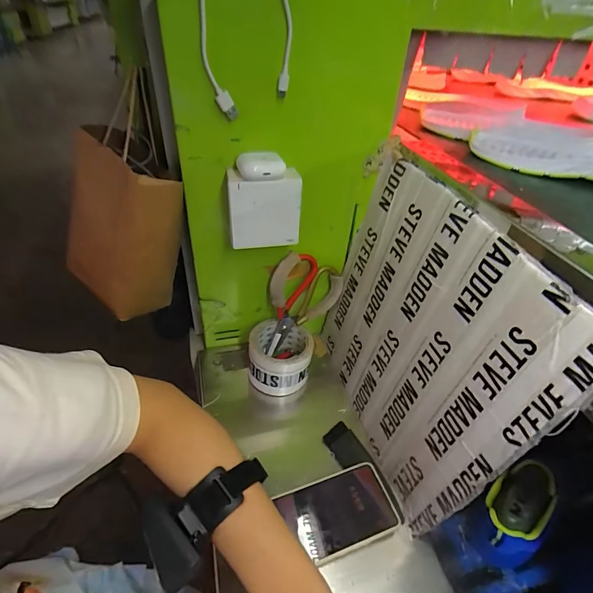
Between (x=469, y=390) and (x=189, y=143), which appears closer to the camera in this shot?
(x=469, y=390)

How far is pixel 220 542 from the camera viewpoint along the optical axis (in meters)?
0.290

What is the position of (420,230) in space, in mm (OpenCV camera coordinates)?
(141, -75, 415)

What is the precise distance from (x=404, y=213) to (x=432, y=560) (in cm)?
39.9

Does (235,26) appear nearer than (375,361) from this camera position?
Yes

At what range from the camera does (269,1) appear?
12.61 inches

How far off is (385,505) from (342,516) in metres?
0.054

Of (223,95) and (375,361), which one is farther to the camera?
(375,361)

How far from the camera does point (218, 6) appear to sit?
34.9 cm

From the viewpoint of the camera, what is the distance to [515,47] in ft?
1.501

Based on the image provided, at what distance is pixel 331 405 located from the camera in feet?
2.480

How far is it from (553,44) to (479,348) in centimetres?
42.8

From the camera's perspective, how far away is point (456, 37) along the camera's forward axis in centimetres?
42.5

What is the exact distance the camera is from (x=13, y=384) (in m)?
0.223

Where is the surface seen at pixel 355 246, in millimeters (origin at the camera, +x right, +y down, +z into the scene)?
(87, -74, 542)

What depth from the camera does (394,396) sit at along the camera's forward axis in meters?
0.454

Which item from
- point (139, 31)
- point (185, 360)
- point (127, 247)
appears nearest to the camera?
point (139, 31)

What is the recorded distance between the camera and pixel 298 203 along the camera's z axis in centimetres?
43.8

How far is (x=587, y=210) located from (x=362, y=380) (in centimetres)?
32.6

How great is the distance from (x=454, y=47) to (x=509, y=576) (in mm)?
634

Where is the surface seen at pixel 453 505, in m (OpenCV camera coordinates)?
(0.158, 0.210, 0.367)

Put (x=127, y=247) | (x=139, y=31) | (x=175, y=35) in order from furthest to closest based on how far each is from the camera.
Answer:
1. (x=127, y=247)
2. (x=139, y=31)
3. (x=175, y=35)

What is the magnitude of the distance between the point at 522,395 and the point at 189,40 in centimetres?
42.7
